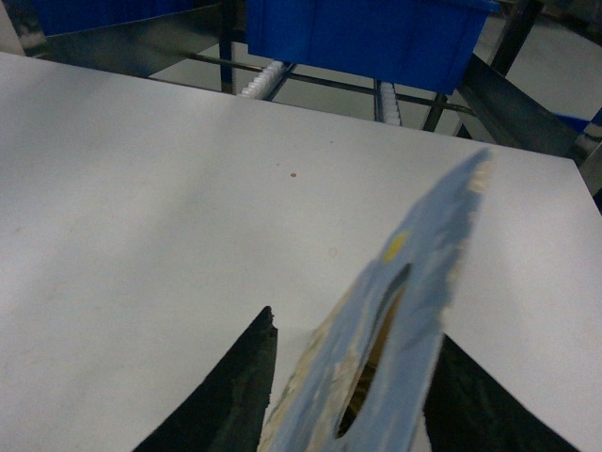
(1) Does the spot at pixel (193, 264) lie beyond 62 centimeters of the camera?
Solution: no
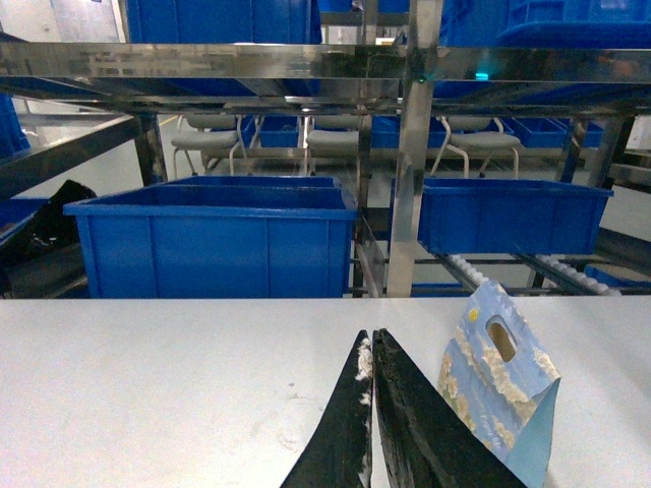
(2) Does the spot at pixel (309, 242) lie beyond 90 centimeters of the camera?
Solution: no
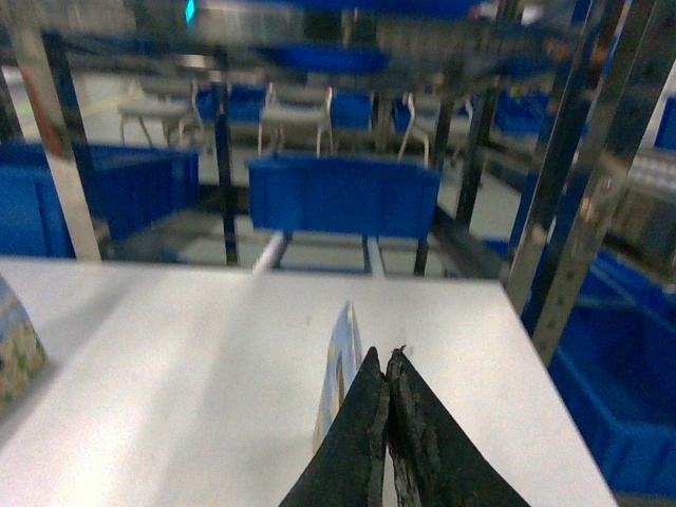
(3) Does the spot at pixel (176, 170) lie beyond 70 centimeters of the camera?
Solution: yes
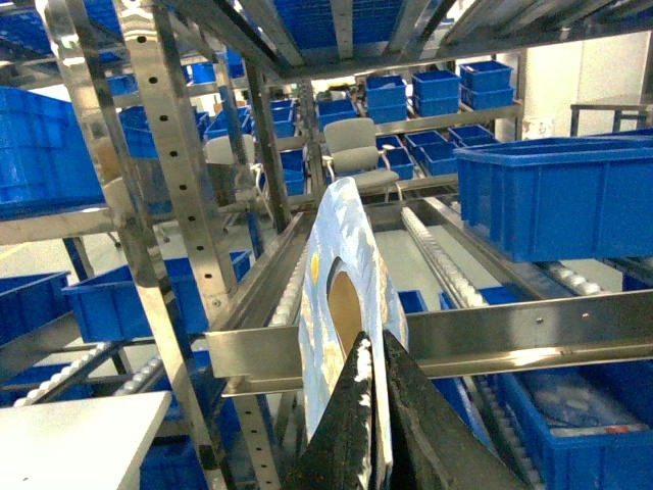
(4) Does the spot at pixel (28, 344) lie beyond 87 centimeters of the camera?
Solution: yes
